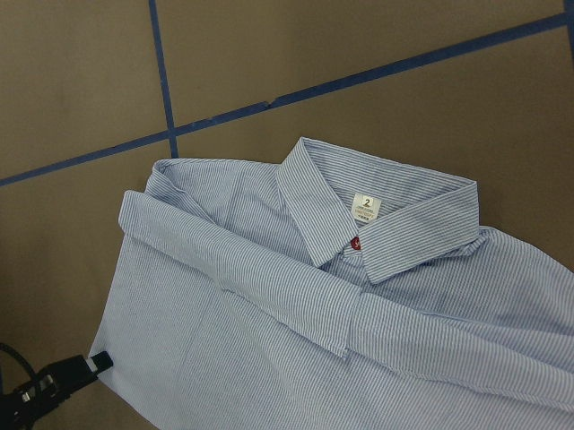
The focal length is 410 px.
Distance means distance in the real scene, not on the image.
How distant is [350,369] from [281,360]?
2.74 inches

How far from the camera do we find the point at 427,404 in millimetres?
362

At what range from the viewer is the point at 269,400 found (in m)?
0.42

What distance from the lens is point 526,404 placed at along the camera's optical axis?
0.33m

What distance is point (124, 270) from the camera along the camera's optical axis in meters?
0.50

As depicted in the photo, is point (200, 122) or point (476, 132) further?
point (200, 122)

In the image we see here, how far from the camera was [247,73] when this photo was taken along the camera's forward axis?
0.43 metres

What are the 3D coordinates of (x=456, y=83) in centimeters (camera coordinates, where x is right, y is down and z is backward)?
(14.2, -11.0, -35.0)

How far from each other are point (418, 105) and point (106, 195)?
0.39m

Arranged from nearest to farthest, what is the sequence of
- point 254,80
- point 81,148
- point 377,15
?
point 377,15 < point 254,80 < point 81,148

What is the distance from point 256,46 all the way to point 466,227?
0.890 feet

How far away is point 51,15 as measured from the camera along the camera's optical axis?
0.56m

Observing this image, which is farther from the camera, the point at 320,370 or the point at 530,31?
the point at 320,370

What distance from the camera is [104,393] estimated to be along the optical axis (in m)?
0.54

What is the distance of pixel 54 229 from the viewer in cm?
56.9

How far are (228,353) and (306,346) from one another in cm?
9.2

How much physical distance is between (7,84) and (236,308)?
48.8cm

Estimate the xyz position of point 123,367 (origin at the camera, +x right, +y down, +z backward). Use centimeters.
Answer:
(-20.0, 18.8, -50.4)

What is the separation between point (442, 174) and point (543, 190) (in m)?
0.08

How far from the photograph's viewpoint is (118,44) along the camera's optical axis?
50.8 centimetres

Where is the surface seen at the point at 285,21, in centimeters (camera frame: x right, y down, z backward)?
(-0.2, -19.1, -41.2)

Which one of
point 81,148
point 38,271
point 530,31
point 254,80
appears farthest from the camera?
point 38,271

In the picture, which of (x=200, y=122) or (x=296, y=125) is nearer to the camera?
(x=296, y=125)
